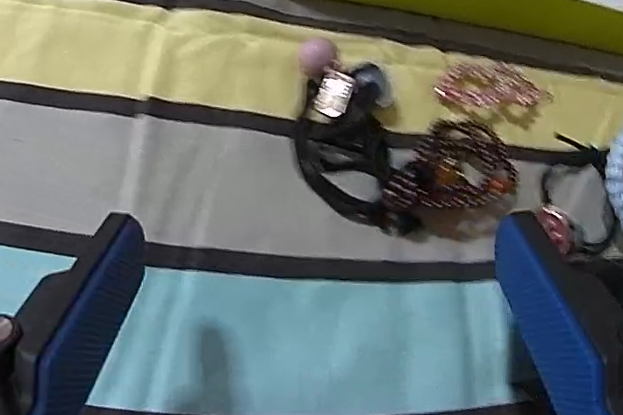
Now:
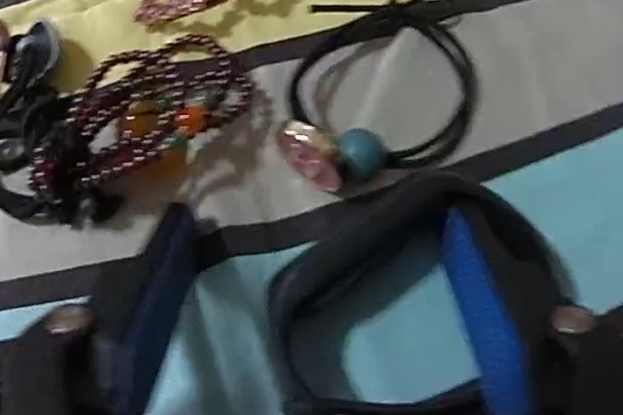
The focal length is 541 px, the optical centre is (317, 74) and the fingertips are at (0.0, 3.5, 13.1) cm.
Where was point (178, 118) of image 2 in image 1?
[492, 183]
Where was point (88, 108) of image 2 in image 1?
[436, 154]
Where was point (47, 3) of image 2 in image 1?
[360, 43]
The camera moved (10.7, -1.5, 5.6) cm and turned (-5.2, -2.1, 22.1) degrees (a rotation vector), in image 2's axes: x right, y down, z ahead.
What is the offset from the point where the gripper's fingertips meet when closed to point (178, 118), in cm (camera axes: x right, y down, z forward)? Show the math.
Match in image 1: (492, 183)
Lens distortion: small
With the camera's turn undone = (492, 183) rotated by (5.2, 2.1, -22.1) degrees = (531, 57)
Disparity in x = 531 − 178 = 353 px
Pixels from centre = 531 − 317 = 214 px
Depth = (focal length × move right − pixels from centre × move ahead) / disparity = (541 × 10.7 − 214 × 5.6) / 353 = (5788.7 − 1198.4) / 353 = 4590.3 / 353 = 13.0 cm
Right of the camera = (x − centre x) × depth / focal length = (178 − 317) × 13.0 / 541 = -3.3 cm
Down from the camera = (y − centre y) × depth / focal length = (118 − 74) × 13.0 / 541 = 1.1 cm
Offset = (right, down, depth) − fingertips = (-3.3, 1.1, 13.0) − (0.0, 3.5, 13.1) = (-3.3, -2.4, -0.1) cm
Would closing now pinch that exact spot? no
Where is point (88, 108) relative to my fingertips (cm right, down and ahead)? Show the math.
Match in image 1: (436, 154)
Lens distortion: noticeable, but triangulation still works here
With the camera's turn undone = (436, 154) rotated by (5.2, 2.1, -22.1) degrees = (468, 52)
Disparity in x = 468 − 88 = 380 px
Pixels from centre = 468 − 317 = 151 px
Depth = (focal length × move right − pixels from centre × move ahead) / disparity = (541 × 10.7 − 151 × 5.6) / 380 = (5788.7 − 845.6) / 380 = 4943.1 / 380 = 13.0 cm
Right of the camera ≈ -5.9 cm
Down from the camera ≈ 0.9 cm
Offset = (right, down, depth) − fingertips = (-5.9, 0.9, 13.0) − (0.0, 3.5, 13.1) = (-5.9, -2.6, -0.1) cm
Would closing now pinch that exact spot? no
